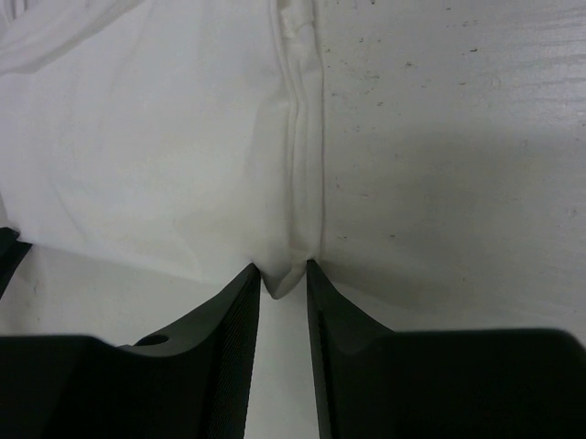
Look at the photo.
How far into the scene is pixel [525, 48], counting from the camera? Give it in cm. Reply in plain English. Pixel [525, 48] appears at a camera distance of 9.6cm.
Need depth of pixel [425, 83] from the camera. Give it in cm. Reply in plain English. Pixel [425, 83] lies at roughly 11.3cm from the camera.
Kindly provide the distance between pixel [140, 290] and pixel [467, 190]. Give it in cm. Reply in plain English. distance from pixel [140, 290] to pixel [467, 190] is roughly 20.8cm
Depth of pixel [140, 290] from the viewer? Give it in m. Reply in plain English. The distance from the camera to pixel [140, 290] is 0.238m.
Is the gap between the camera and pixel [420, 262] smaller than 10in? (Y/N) Y.
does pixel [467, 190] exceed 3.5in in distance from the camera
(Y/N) Y.
